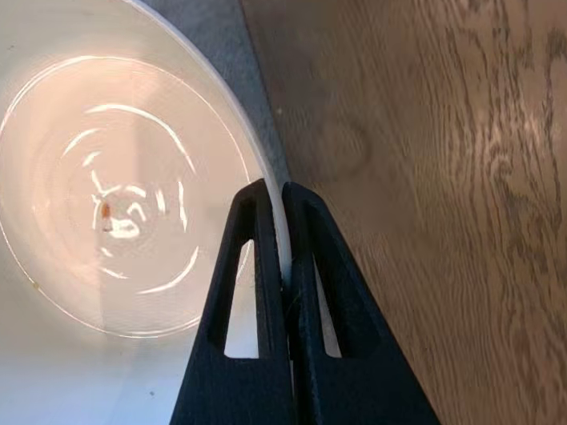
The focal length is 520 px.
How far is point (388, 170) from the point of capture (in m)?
0.612

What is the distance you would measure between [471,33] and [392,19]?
8.3 cm

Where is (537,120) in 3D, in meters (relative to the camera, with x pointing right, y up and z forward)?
(0.266, 0.096, 0.568)

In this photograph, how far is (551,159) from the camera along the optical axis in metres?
0.572

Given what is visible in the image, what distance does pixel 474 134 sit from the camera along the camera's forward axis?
1.916 ft

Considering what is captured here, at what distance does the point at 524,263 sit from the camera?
1.974 feet

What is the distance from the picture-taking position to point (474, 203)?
1.967 feet

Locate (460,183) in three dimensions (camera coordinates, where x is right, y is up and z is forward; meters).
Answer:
(0.196, 0.032, 0.598)

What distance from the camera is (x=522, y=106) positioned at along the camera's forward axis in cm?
56.8

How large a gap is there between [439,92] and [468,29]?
69mm

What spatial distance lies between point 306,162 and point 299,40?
142 mm

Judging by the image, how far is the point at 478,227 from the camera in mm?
604

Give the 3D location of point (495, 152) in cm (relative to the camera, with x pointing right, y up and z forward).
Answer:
(22.9, 6.5, 58.3)

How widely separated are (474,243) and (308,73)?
27.3 cm

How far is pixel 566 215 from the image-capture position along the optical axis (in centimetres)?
58.1

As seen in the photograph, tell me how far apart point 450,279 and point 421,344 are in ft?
0.298

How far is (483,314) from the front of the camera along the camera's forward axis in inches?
24.56

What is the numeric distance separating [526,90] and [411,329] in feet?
0.984
